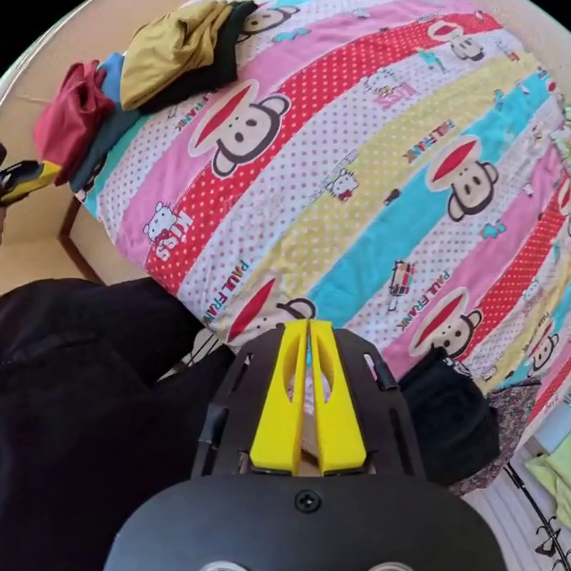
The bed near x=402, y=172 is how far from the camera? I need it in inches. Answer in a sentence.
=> The distance between the lens and the bed near x=402, y=172 is 14.3 in.
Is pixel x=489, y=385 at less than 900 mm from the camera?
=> yep
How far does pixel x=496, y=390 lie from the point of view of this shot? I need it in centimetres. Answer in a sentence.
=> Pixel x=496, y=390 appears at a camera distance of 41.1 cm.
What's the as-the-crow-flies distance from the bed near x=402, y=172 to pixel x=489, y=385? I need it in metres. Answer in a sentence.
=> Going straight from the bed near x=402, y=172 to pixel x=489, y=385 covers 0.606 m.
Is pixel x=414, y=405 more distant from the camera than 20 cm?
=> yep
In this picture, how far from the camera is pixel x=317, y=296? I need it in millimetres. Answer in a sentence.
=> The range from the camera to pixel x=317, y=296 is 413 mm.
